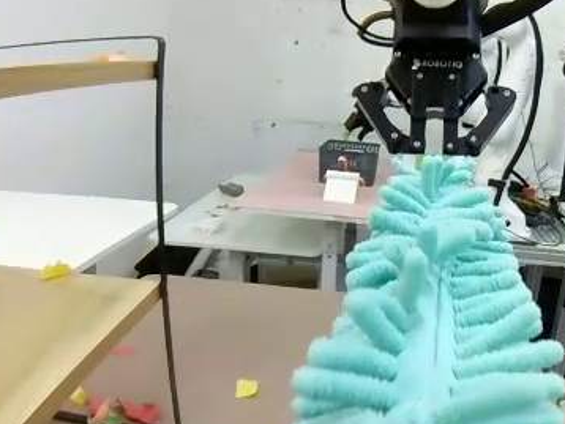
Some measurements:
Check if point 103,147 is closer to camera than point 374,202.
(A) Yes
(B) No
B
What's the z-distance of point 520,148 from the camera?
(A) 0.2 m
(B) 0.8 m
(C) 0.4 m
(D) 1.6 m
D
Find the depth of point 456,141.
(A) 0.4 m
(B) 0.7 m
A
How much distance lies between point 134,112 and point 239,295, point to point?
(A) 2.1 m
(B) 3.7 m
A
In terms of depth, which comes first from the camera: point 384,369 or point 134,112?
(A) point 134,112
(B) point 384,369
B
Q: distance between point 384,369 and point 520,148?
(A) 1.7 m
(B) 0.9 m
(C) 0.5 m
A
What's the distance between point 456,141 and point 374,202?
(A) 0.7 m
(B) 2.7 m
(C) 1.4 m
C
